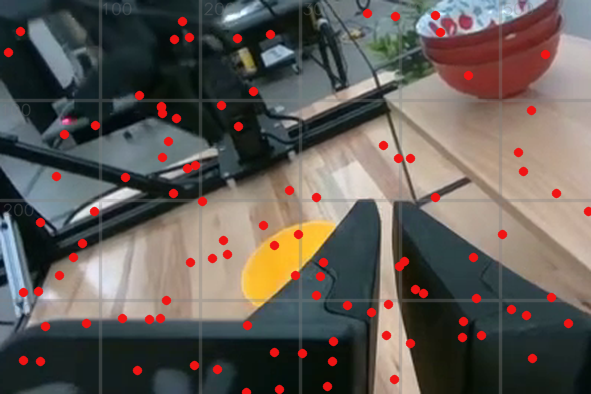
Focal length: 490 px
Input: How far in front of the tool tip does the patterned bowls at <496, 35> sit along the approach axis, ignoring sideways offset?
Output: 0.272m from the fingertips.
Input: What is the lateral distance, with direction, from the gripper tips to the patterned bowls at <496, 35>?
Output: Estimate: 0.108m to the right.
